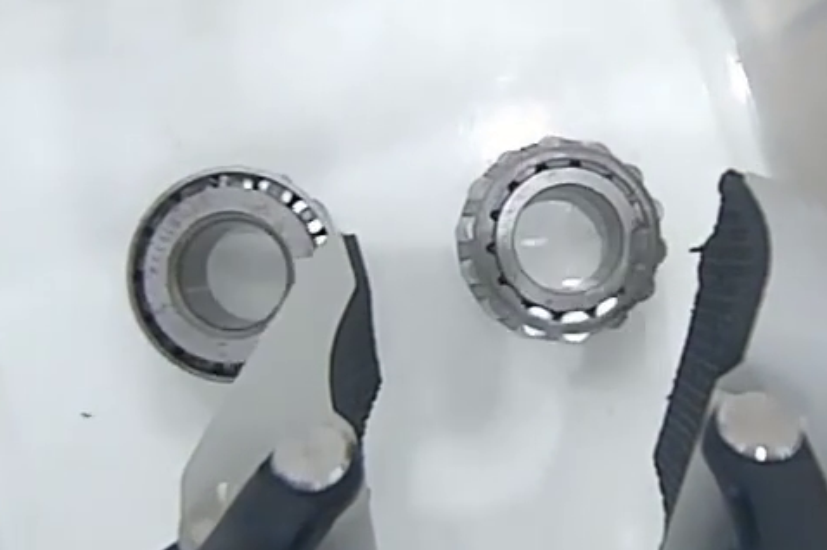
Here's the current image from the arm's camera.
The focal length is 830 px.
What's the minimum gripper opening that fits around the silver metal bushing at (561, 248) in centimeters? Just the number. 3.6
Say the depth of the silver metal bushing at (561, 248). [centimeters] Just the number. 15.3
